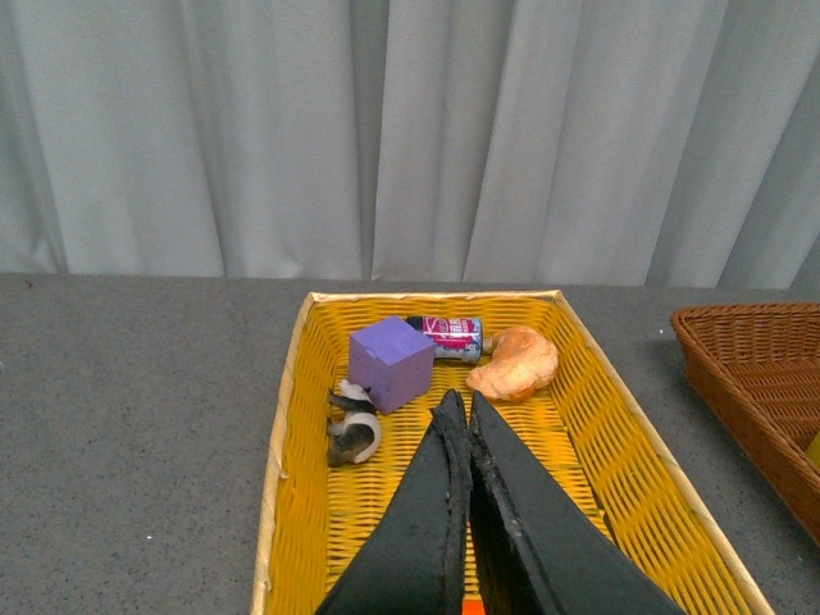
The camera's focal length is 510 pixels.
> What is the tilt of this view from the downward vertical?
58°
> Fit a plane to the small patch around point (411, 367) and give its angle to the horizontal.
89°
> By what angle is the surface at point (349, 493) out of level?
3°
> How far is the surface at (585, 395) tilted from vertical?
25°
